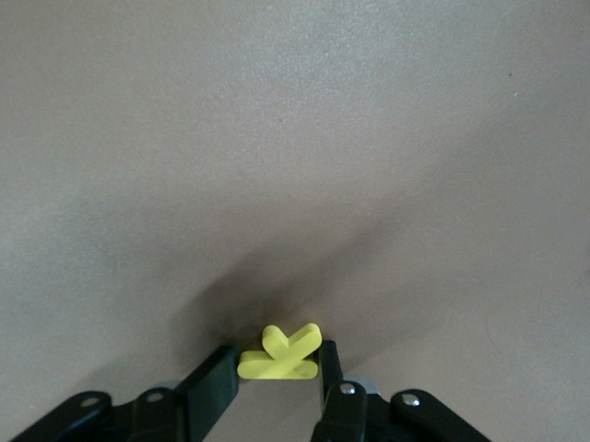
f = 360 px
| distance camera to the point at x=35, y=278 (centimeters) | 13.7 |
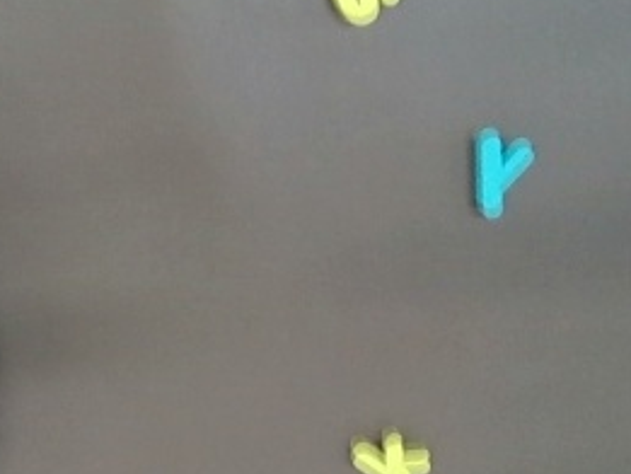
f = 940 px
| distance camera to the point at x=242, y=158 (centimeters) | 39.7 |
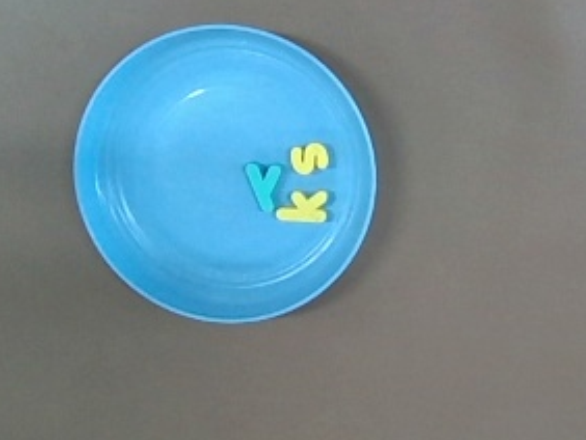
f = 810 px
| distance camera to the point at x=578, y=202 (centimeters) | 52.6 |
